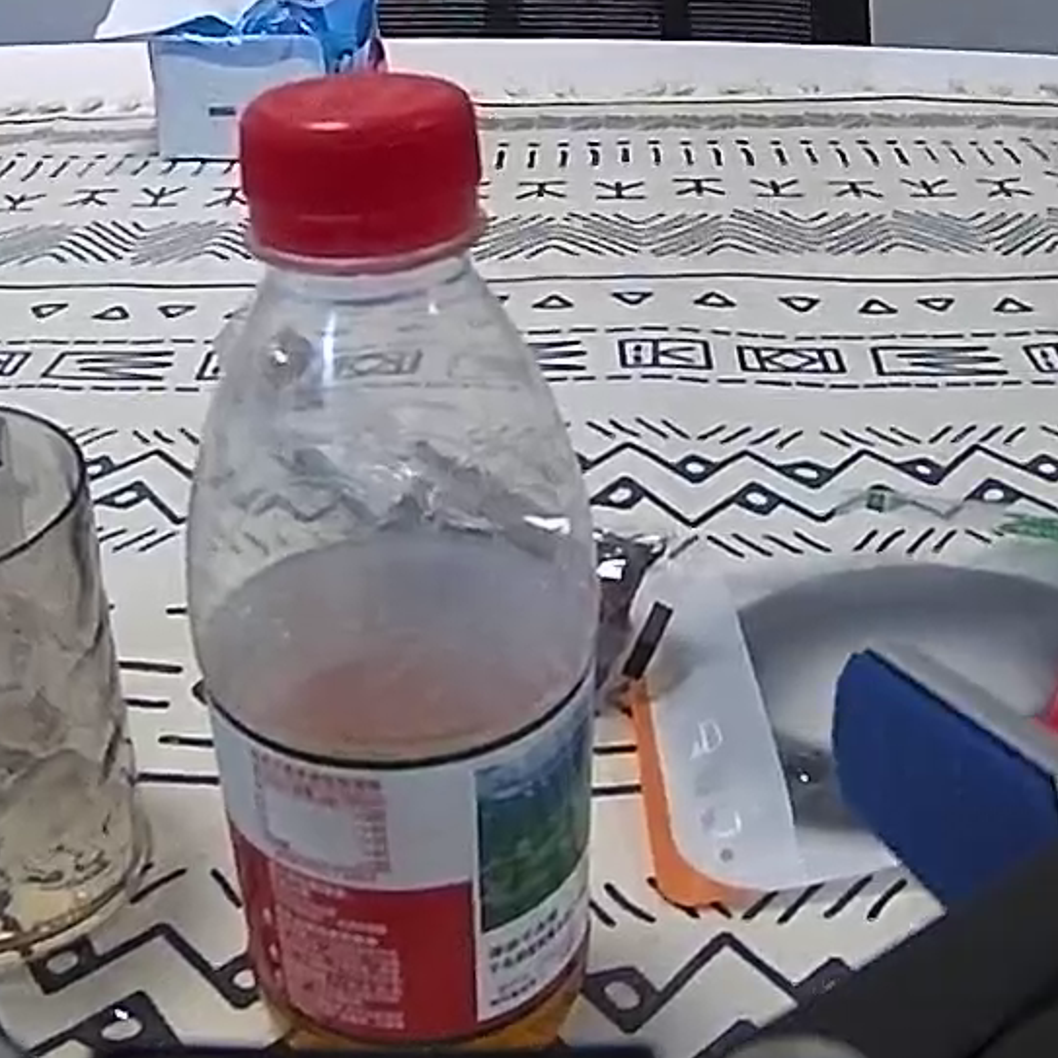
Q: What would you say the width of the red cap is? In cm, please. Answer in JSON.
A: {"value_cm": 3.2}
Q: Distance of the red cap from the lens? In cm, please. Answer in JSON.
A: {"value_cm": 19.1}
